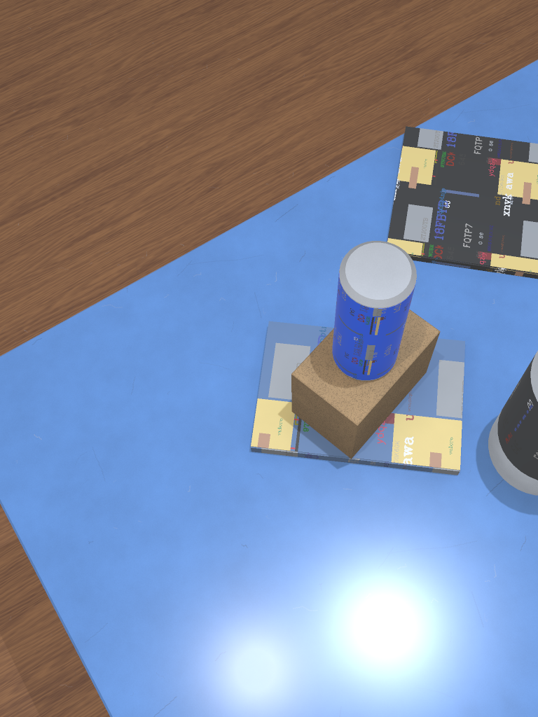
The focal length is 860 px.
Query: Say the depth of the box at column 354, row 400. Report lengths in inches. Tell me briefly.
Result: Depth: 27.2 inches.
Query: How long would a straight line from the can at column 372, row 308 to the box at column 354, row 400 be? Report lengths in inches. Tell me briefly.
Result: It's about 5.1 inches.
Query: How far is the spot at column 401, row 412 located from the spot at column 298, row 620? Report lengths in inches. Tell me briefly.
Result: ~8.0 inches
